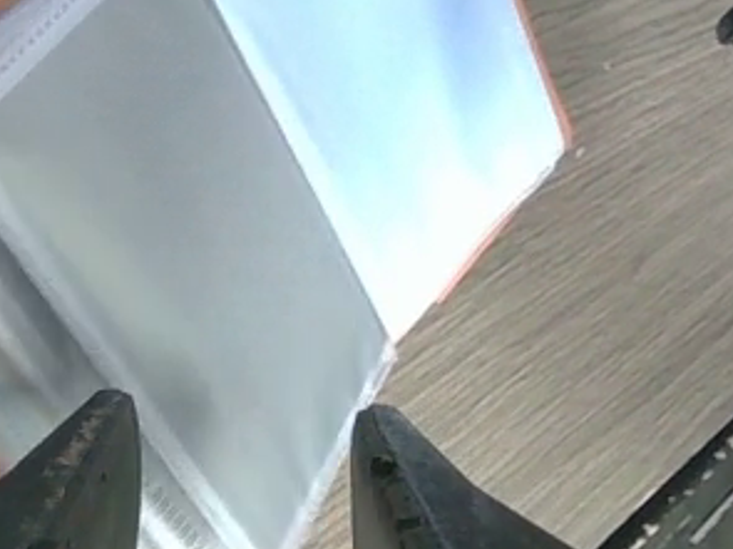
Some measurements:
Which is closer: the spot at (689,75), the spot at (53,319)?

the spot at (53,319)

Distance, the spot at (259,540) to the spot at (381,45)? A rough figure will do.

~9cm

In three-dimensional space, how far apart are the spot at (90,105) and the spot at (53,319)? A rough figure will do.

~3cm

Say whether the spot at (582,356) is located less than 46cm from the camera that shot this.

yes

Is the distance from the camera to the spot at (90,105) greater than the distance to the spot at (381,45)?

no

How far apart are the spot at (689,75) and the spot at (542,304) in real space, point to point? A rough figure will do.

~9cm

